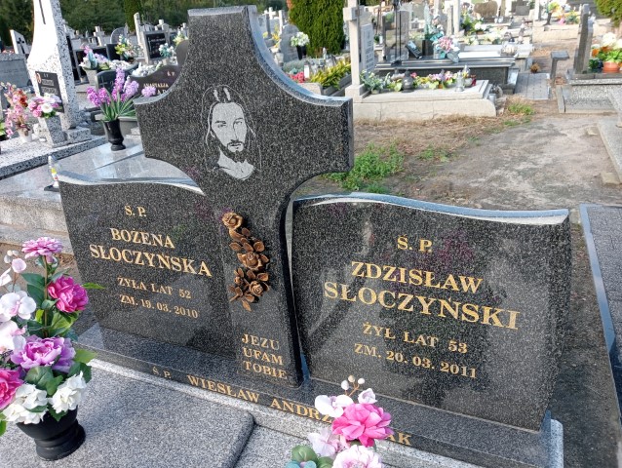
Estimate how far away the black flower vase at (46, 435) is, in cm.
148.4
